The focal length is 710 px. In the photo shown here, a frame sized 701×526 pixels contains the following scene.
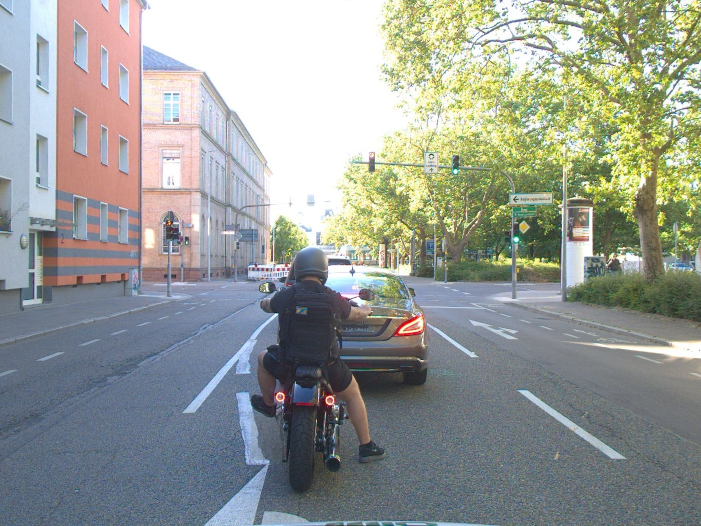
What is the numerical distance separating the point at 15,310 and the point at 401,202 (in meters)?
54.9

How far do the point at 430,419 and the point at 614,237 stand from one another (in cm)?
4959

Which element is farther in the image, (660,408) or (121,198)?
(121,198)

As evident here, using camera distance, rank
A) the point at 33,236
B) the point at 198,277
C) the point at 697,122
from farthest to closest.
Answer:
1. the point at 198,277
2. the point at 697,122
3. the point at 33,236

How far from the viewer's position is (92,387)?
8838 mm

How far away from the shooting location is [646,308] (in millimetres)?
20261

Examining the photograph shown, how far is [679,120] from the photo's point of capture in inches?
909

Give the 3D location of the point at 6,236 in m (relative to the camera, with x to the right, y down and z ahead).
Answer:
(-8.92, -0.65, 18.28)

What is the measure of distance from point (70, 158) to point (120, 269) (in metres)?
6.43

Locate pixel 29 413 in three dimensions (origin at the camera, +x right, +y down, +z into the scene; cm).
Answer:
(-337, 151, 742)

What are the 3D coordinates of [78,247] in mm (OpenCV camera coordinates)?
(-9068, -479, 23477)

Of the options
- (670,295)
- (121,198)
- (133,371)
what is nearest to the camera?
(133,371)

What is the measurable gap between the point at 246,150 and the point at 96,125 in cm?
4800

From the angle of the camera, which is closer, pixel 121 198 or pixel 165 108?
pixel 121 198

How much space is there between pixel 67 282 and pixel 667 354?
58.1ft

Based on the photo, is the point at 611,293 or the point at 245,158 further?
the point at 245,158

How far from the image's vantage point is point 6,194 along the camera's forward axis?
18596 millimetres

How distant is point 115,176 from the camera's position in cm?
2749

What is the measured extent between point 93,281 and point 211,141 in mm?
29232

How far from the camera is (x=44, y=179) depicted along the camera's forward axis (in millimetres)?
21169

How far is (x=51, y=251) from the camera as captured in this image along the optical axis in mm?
21763

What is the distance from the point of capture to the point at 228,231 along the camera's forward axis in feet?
198

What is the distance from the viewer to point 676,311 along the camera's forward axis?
18.4 metres
